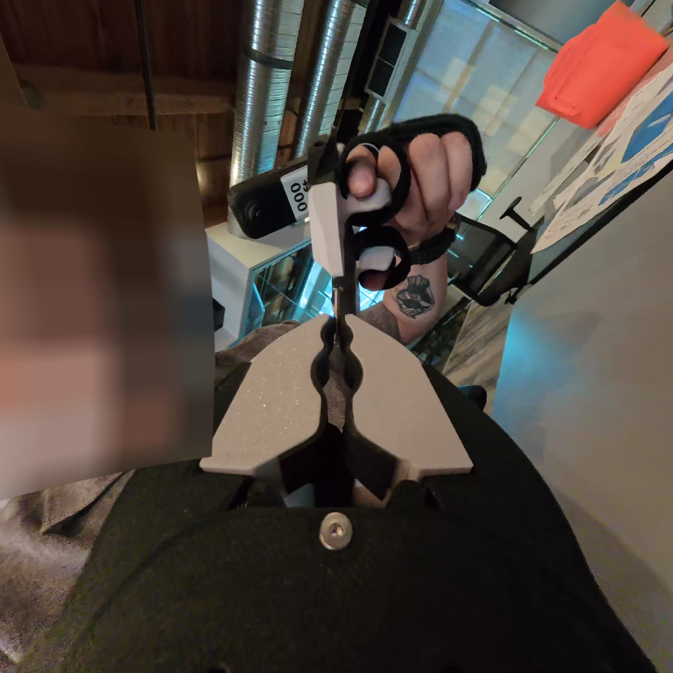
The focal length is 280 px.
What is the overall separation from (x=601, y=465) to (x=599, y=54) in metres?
1.711

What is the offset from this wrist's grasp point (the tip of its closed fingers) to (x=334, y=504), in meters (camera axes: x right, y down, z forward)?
(-0.002, 0.162, 0.113)

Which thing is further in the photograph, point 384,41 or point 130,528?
point 384,41

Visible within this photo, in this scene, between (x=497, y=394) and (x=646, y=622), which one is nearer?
(x=646, y=622)

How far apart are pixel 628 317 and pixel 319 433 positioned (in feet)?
0.955

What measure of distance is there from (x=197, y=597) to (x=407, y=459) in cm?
4.5

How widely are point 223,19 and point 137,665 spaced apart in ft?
11.753

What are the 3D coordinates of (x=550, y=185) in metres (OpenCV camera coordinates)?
(0.880, -0.619, 1.159)

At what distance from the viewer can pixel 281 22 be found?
6.692 feet

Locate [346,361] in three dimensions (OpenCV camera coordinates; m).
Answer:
(0.004, 0.010, 0.106)

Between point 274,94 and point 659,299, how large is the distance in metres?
3.052

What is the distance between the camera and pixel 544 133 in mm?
3595

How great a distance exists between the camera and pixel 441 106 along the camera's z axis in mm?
3985

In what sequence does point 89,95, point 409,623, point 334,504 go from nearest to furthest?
point 409,623 → point 334,504 → point 89,95

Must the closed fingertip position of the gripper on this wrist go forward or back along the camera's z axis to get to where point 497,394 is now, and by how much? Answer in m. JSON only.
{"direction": "forward", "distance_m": 0.184}

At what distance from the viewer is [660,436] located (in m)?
0.150

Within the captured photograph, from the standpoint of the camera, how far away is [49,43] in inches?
64.89

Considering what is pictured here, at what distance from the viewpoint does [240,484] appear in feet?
0.201

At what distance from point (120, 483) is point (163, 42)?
3.120 m

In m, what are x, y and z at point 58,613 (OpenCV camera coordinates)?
(-0.203, 0.203, 0.206)

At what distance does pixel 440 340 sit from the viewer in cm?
411.1

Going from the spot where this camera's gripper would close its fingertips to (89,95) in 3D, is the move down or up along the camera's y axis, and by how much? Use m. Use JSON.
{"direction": "up", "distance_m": 1.483}

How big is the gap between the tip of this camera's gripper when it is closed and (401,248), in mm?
85

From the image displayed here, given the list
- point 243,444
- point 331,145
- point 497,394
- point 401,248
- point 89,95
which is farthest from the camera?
point 89,95

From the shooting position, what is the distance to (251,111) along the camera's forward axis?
2.383m

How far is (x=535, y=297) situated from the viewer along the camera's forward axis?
42.2 cm

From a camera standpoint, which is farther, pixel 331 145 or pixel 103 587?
pixel 331 145
